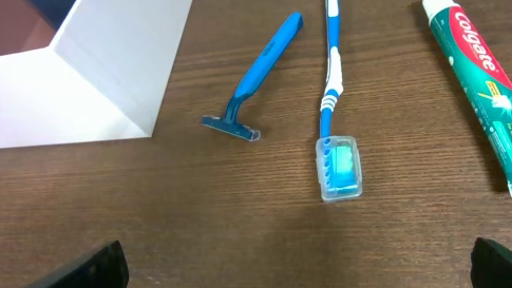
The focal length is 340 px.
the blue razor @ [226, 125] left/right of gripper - left
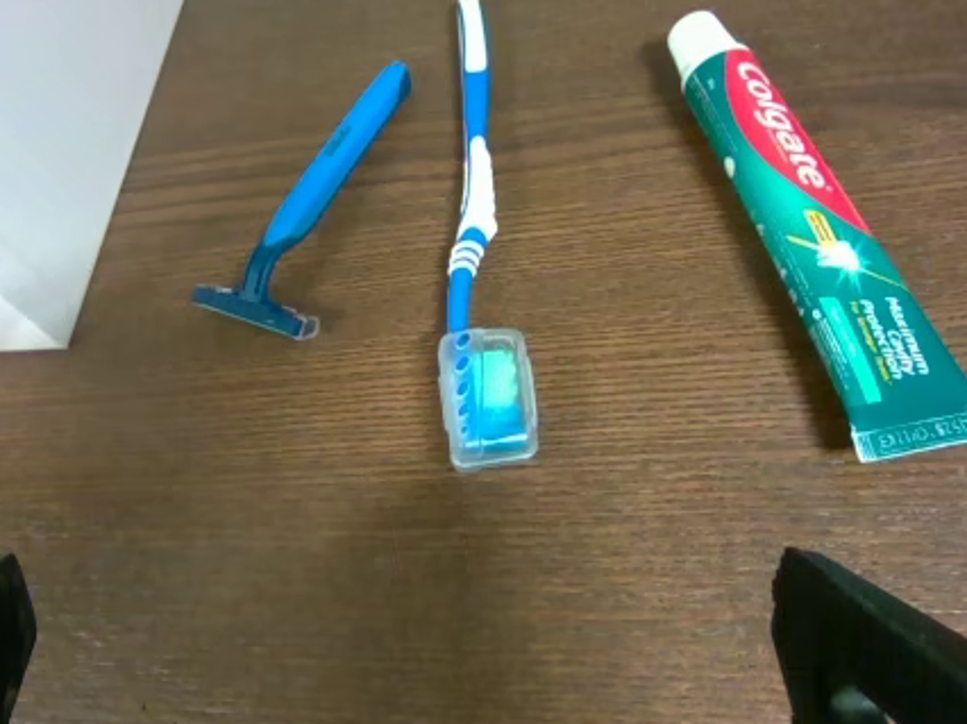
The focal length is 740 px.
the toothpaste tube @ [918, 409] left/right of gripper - right
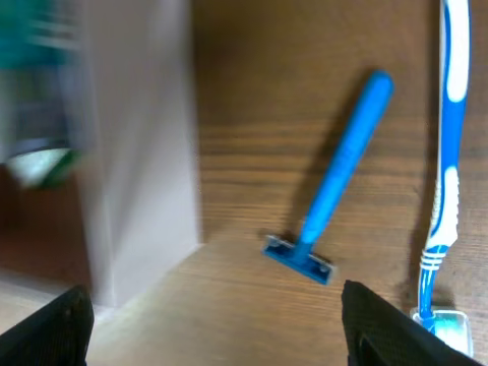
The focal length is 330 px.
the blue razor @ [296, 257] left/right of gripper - right
